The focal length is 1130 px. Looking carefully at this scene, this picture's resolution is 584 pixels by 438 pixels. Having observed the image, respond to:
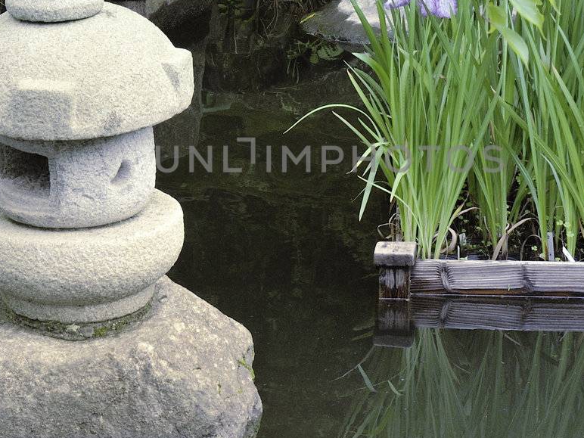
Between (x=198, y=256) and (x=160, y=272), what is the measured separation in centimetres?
101

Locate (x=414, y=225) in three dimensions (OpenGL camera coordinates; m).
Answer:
(0.41, -0.02, -3.75)

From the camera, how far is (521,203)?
3.94 metres

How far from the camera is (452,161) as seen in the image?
3624 millimetres

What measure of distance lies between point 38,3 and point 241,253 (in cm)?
149

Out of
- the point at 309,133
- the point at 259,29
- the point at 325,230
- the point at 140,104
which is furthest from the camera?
the point at 259,29

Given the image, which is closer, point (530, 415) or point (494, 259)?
point (530, 415)

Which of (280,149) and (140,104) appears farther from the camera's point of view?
(280,149)

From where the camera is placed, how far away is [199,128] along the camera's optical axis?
16.9 feet

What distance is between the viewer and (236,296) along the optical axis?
3731 mm

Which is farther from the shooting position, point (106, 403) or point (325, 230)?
point (325, 230)

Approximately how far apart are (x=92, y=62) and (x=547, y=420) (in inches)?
61.9

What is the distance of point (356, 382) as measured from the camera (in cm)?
333

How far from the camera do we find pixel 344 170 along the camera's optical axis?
468 cm

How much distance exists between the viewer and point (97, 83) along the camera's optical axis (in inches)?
106

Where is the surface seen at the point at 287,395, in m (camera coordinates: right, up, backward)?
(-0.01, -0.50, -3.25)

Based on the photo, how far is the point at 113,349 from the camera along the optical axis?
2916 mm

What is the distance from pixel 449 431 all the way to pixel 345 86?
115 inches

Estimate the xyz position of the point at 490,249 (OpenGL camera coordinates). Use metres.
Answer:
(0.68, -0.10, -3.83)

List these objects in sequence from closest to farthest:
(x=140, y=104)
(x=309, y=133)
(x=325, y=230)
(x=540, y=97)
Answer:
1. (x=140, y=104)
2. (x=540, y=97)
3. (x=325, y=230)
4. (x=309, y=133)

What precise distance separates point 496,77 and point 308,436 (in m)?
1.36

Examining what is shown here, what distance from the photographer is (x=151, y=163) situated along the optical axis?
2976 millimetres

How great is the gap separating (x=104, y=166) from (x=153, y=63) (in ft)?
0.96
